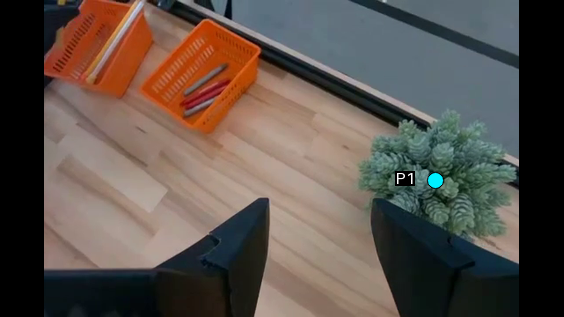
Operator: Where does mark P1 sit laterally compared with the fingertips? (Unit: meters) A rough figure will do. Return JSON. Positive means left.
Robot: {"left_m": -0.12}
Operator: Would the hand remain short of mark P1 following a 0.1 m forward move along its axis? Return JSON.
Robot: {"answer": true}
